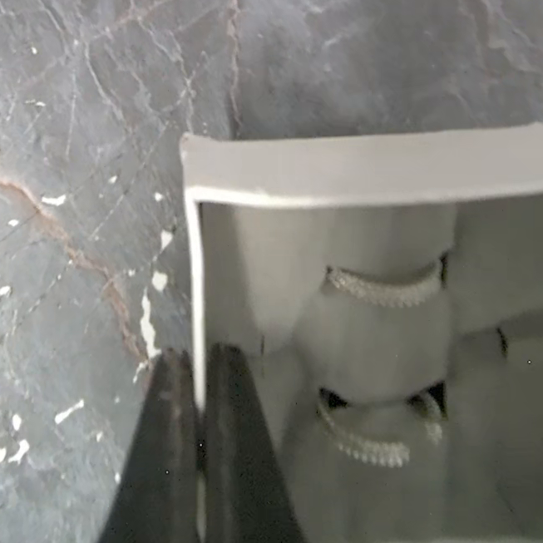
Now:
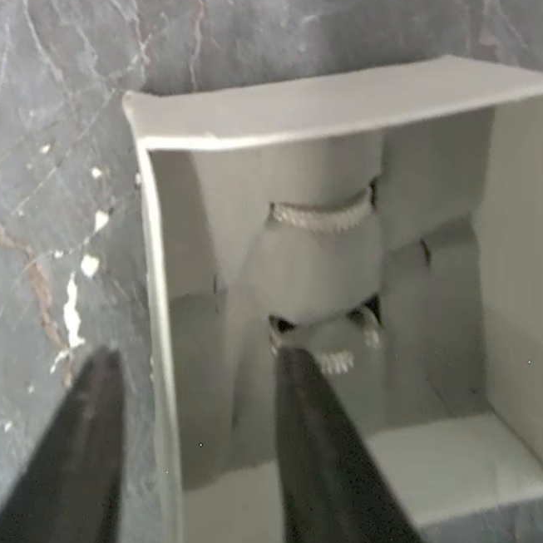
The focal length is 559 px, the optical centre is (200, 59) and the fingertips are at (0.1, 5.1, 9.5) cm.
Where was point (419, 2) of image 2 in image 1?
[428, 17]
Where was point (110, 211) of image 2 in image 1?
[173, 230]
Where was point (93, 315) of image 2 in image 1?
[166, 326]
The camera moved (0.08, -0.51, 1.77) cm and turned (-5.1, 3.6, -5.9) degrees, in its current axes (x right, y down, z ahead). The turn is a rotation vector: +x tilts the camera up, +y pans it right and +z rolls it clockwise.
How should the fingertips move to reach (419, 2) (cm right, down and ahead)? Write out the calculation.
In image 1: (428, 17)
Lens distortion: small
Corrected for the turn = (428, 17) rotated by (5.1, -3.6, 5.9) degrees = (395, -10)
Disparity in x = 395 - 419 = -24 px
Pixels from centre = 395 - 200 = 195 px
Depth = (focal length * move right - pixels from centre * move ahead) / disparity = (559 * 0.08 - 195 * 1.77) / (-24) = (44.72 - 345.15) / (-24) = -300.43 / (-24) = 12.5 cm
Right of the camera = (x - centre x) * depth / focal length = (419 - 200) * 12.5 / 559 = 4.9 cm
Down from the camera = (y - centre y) * depth / focal length = (2 - 59) * 12.5 / 559 = -1.3 cm
From the fingertips = (right, down, depth) - fingertips = (4.9, -1.3, 12.5) - (0.1, 5.1, 9.5) = (4.8, -6.4, 3.0) cm
If I closed now, would that point be between the fingertips? no
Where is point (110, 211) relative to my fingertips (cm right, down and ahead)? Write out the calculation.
In image 1: (173, 230)
Lens distortion: small
Corrected for the turn = (173, 230) rotated by (5.1, -3.6, 5.9) degrees = (124, 172)
Disparity in y = 172 - 211 = -39 px
Pixels from centre = 172 - 59 = 113 px
Depth = (focal length * move down - pixels from centre * move ahead) / disparity = (559 * (-0.51) - 113 * 1.77) / (-39) = (-285.09 - 200.01) / (-39) = -485.1 / (-39) = 12.4 cm
Right of the camera: about -2.0 cm
Down from the camera: about 3.1 cm
From the fingertips = (right, down, depth) - fingertips = (-2.0, 3.1, 12.4) - (0.1, 5.1, 9.5) = (-2.1, -2.0, 2.9) cm
If I closed now, would that point be between the fingertips? no
